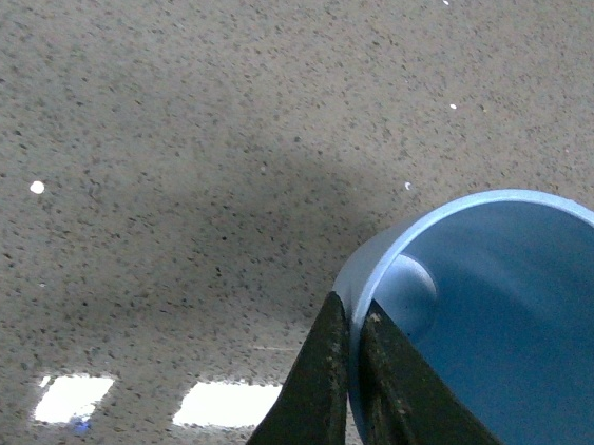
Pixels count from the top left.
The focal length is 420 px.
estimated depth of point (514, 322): 0.14 m.
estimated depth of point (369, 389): 0.08 m.
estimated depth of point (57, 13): 0.20 m.
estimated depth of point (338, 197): 0.23 m.
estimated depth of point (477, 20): 0.29 m.
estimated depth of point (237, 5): 0.23 m.
